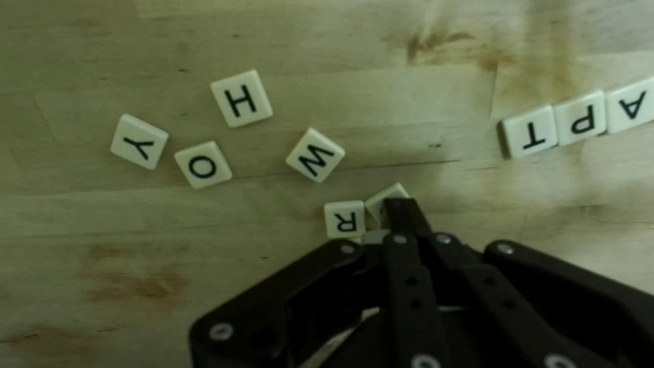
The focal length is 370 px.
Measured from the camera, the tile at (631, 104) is fifteen centimetres away.
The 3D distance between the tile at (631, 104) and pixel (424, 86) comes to eight centimetres.
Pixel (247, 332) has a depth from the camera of nine centimetres.
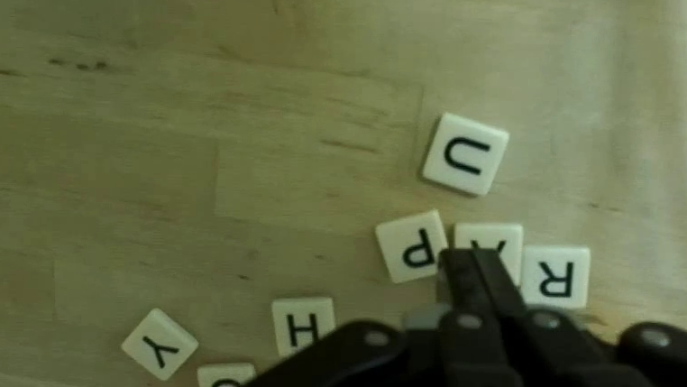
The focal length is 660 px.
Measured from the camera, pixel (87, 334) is twenty-two centimetres away.
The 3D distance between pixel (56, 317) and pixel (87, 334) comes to one centimetre.
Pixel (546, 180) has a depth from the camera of eighteen centimetres.
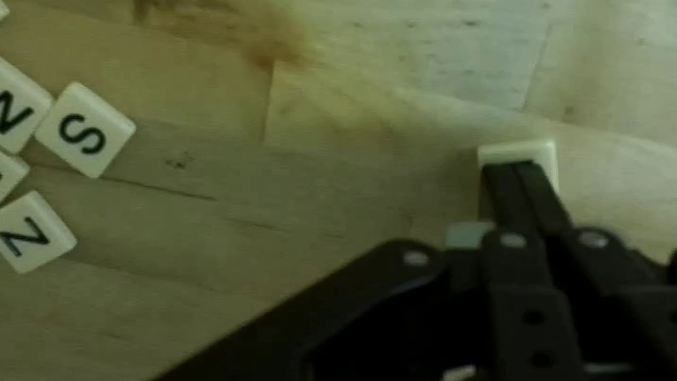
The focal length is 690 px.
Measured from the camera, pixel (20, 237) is nineteen centimetres away.
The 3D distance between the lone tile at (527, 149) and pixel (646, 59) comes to three centimetres.
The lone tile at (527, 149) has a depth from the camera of seventeen centimetres.
